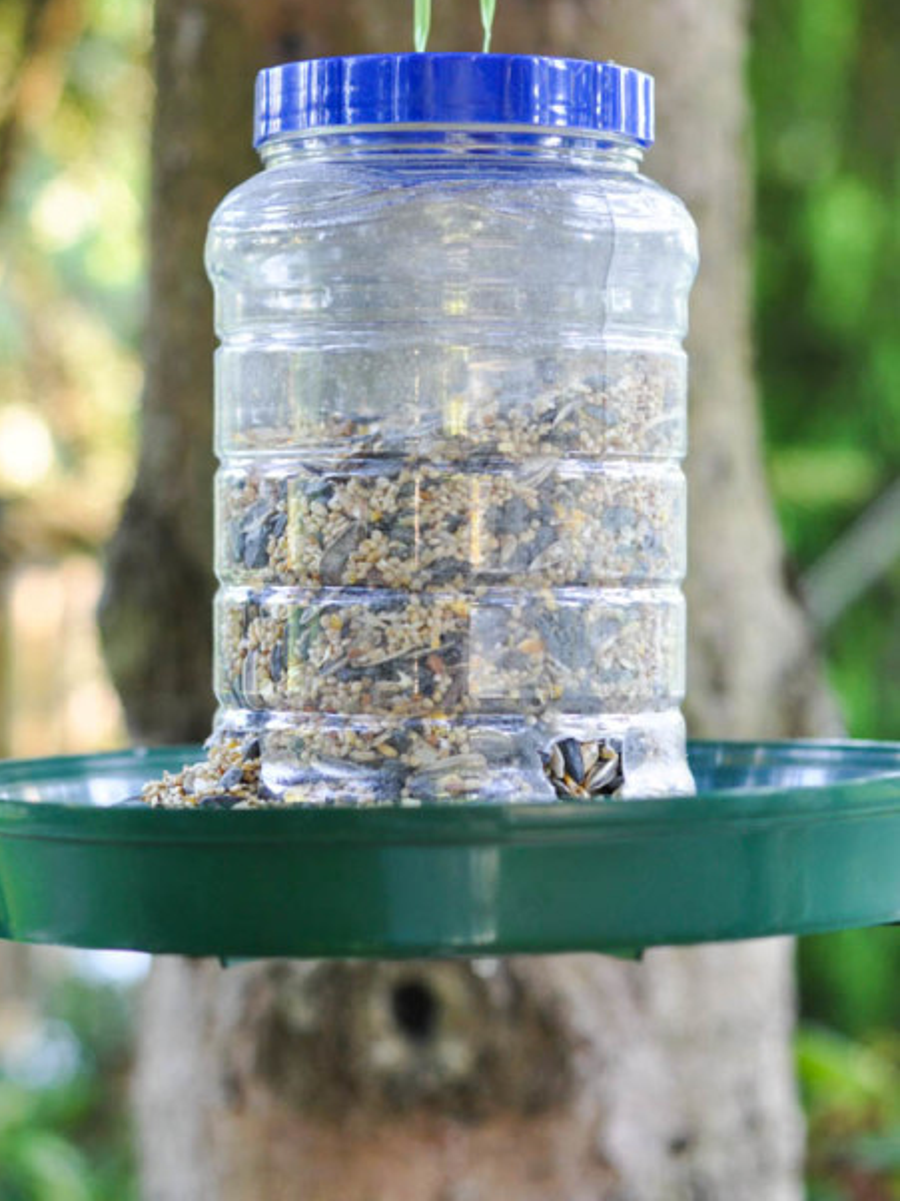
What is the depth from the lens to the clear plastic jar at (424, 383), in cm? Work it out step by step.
Edges: (443, 52), (443, 802)
Physical size parallel to the image plane ≈ 16.2 cm
Size in pixels = 802 − 52 = 750 px
Focal length ≈ 5600 px
Depth = focal length × physical size ÷ size in pixels = 5600 × 16.2 ÷ 750 = 121.0 cm
